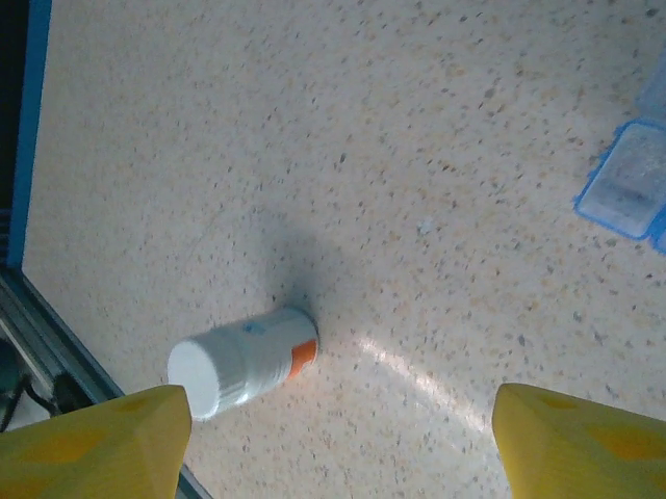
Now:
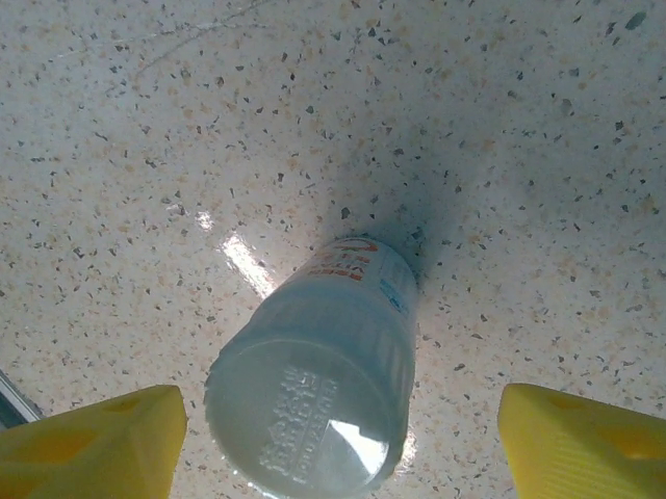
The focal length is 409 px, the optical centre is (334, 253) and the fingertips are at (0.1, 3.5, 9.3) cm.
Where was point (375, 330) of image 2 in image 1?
[225, 344]
